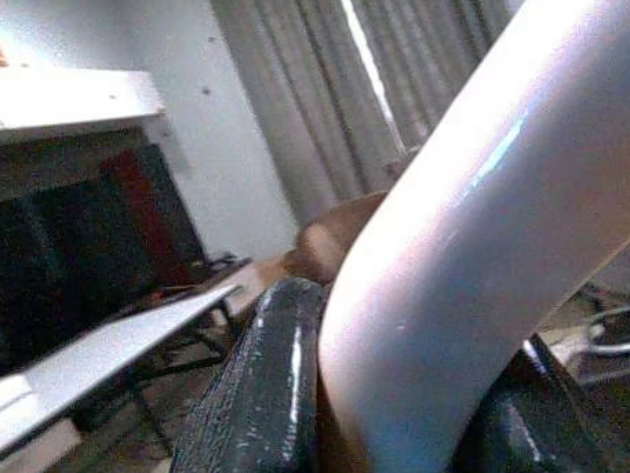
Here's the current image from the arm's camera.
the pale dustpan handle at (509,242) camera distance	5.9 centimetres
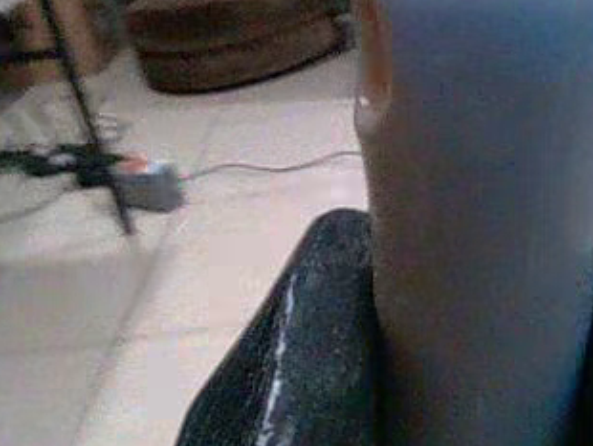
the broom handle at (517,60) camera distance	5.5 centimetres
